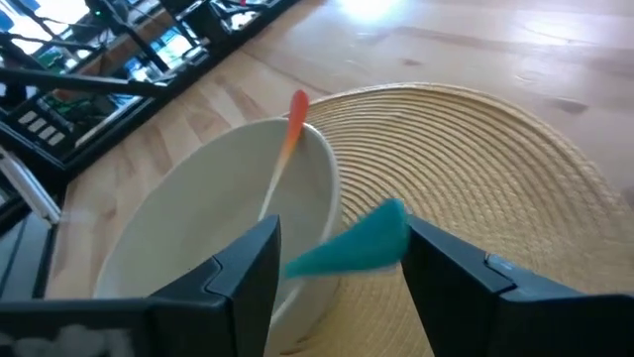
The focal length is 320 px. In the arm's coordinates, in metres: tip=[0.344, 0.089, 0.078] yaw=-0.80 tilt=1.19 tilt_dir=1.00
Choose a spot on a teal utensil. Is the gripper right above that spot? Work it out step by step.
Teal utensil: pixel (369, 248)
Spot straight below the gripper: (347, 232)
Offset right in the picture: about 0.007 m
Offset up in the picture: about -0.008 m
Picture right, in the arm's axes = (cos(yaw), sin(yaw)) = (cos(-0.80), sin(-0.80)) = (0.697, -0.717)
Picture up, in the arm's axes = (-sin(yaw), cos(yaw)) = (0.717, 0.697)
Move = offset right * picture right + offset up * picture up = 0.007 * (0.697, -0.717) + (-0.008) * (0.717, 0.697) = (-0.001, -0.011) m
Target = tip + move = (0.344, 0.089) + (-0.001, -0.011) = (0.343, 0.078) m
Distance to move = sqrt((-0.001)^2 + (-0.011)^2) = 0.011 m
Lined up (within 0.02 m)? 0.011 < 0.02, so yes
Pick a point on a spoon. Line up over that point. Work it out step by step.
Spoon: pixel (287, 152)
Spot straight below the gripper: (347, 232)
Offset right in the picture: about -0.051 m
Offset up in the picture: about 0.100 m
Picture right, in the arm's axes = (cos(yaw), sin(yaw)) = (cos(-0.80), sin(-0.80)) = (0.697, -0.717)
Picture up, in the arm's axes = (-sin(yaw), cos(yaw)) = (0.717, 0.697)
Move = offset right * picture right + offset up * picture up = -0.051 * (0.697, -0.717) + 0.100 * (0.717, 0.697) = (0.036, 0.106) m
Target = tip + move = (0.344, 0.089) + (0.036, 0.106) = (0.380, 0.195) m
Distance to move = sqrt(0.036^2 + 0.106^2) = 0.112 m
Lined up already (within 0.02 m)? 0.112 >= 0.02, so no
